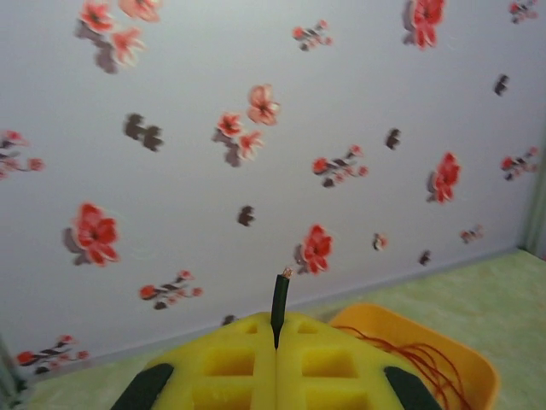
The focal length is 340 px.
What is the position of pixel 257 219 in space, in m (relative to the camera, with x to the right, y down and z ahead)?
(-0.031, 0.028, 0.648)

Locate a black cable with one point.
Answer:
(281, 302)

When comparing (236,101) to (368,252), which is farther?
(368,252)

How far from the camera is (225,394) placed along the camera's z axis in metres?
0.058

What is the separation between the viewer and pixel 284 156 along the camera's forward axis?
0.622 m

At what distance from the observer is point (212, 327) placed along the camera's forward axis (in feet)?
2.295

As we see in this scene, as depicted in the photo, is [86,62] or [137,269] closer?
[86,62]

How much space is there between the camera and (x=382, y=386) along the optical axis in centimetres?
5.7

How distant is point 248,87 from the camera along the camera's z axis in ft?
1.846

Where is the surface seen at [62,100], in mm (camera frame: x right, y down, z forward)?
(-311, -154, 491)

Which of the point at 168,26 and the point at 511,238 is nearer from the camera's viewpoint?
the point at 168,26

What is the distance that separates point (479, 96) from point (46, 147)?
81.6cm

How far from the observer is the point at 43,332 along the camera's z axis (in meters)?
0.600

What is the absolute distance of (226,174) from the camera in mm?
601

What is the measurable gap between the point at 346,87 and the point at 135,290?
0.543 m

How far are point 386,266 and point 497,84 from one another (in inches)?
17.98

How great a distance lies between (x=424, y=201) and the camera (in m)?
0.752

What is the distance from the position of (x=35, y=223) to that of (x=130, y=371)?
0.300 metres
